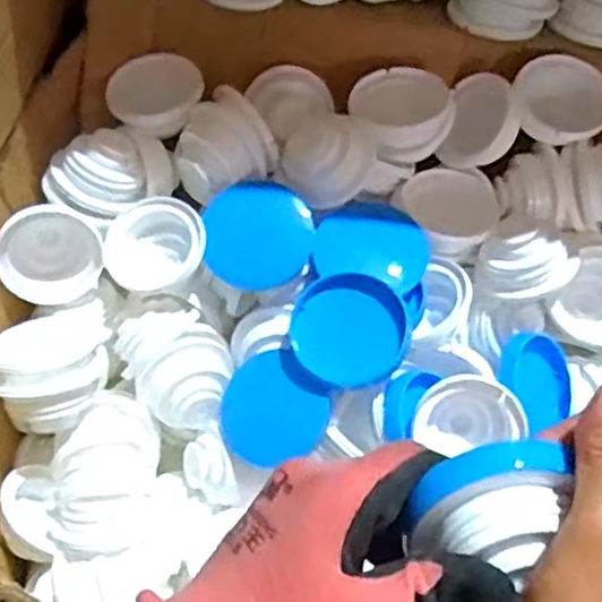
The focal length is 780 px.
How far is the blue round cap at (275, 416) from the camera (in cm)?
55.7
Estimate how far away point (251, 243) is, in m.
0.585
